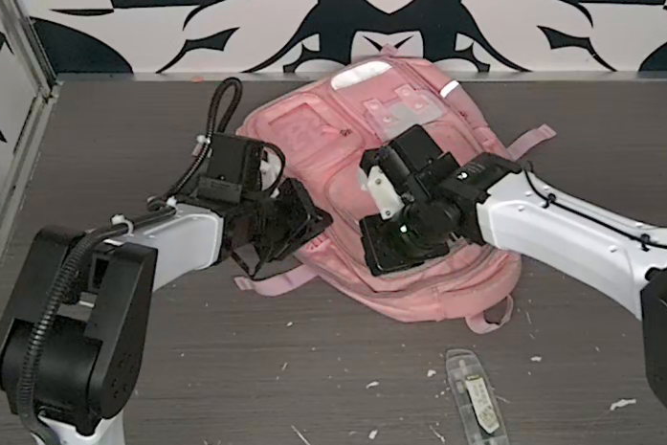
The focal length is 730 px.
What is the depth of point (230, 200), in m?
0.807
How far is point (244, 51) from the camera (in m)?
1.246
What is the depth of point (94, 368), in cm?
50.9
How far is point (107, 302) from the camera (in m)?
0.524
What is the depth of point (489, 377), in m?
0.901
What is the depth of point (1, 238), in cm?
108.5
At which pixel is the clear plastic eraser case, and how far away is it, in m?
(478, 405), 0.869 m
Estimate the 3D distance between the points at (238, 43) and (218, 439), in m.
0.642
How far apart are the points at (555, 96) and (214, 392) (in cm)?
74.5
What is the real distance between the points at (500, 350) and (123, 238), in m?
0.545
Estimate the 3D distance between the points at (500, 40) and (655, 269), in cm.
75.9
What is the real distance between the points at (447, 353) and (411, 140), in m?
0.323
